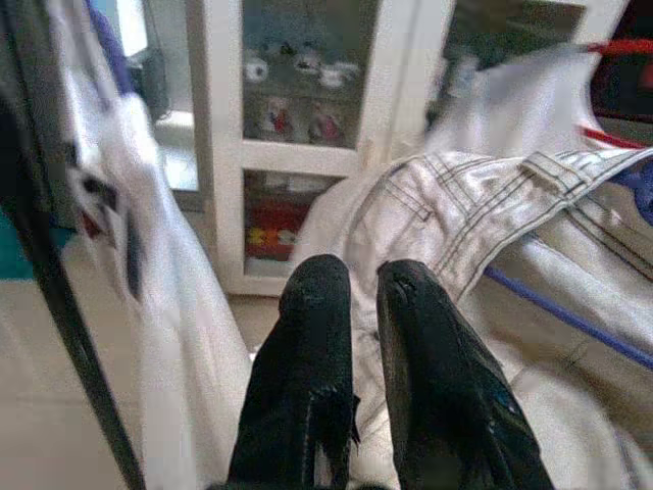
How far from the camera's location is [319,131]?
37.75 inches

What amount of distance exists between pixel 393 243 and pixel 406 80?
0.600 metres

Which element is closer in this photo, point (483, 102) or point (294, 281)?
point (294, 281)

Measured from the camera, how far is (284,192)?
98.4cm

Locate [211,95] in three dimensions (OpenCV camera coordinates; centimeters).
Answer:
(-22.3, -29.4, 78.4)

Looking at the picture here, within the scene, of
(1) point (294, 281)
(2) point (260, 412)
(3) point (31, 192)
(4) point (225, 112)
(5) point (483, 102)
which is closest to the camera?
(2) point (260, 412)

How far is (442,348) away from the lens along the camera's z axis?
0.212 ft

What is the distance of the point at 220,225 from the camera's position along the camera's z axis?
37.23 inches

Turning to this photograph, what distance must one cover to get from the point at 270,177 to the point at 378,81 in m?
0.315

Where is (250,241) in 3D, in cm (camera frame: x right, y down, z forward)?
(-20.3, -1.9, 107.2)

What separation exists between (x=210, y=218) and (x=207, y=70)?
1.131ft

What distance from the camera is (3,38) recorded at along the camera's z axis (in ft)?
2.855

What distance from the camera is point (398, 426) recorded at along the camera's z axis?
2.94 inches

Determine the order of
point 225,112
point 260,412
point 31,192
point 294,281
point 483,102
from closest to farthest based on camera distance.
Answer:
point 260,412 < point 294,281 < point 31,192 < point 483,102 < point 225,112

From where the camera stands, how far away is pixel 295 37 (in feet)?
2.713

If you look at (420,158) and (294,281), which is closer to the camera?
(294,281)

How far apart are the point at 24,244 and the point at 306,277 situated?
33.0 centimetres

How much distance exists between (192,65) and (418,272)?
36.03 inches

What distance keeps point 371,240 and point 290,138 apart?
71.6 centimetres

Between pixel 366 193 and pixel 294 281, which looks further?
pixel 366 193

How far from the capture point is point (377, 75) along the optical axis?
782 millimetres

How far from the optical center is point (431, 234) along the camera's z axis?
0.274 meters

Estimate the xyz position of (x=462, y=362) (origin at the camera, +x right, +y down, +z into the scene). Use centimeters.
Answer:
(2.0, 1.7, 6.2)
